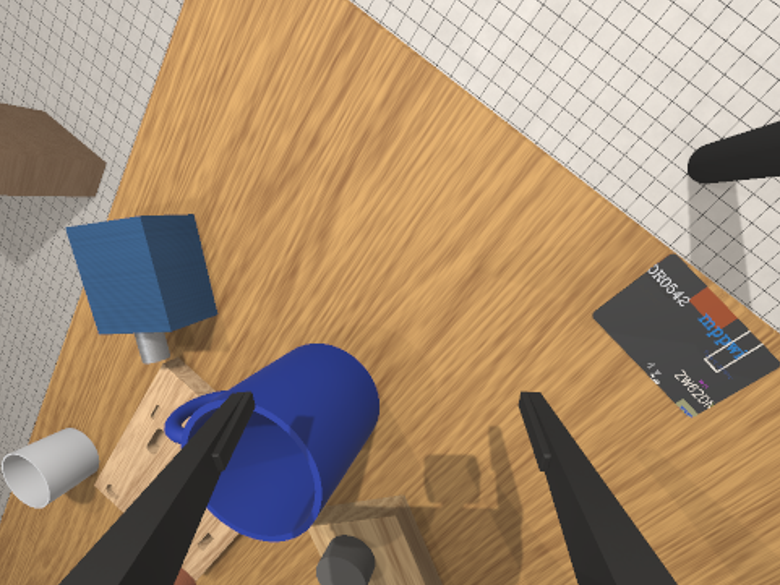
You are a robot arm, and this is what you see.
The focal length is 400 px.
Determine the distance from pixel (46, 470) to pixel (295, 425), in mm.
319
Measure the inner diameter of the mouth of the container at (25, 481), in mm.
56
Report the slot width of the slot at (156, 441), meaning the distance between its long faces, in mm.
11
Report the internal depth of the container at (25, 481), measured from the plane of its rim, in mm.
43
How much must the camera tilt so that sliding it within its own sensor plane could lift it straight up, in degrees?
68
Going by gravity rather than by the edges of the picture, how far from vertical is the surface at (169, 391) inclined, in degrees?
90
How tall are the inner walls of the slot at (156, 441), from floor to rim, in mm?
10
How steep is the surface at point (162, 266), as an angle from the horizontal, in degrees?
89
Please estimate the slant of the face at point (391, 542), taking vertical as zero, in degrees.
90
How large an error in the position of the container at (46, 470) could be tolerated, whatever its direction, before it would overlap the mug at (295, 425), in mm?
198
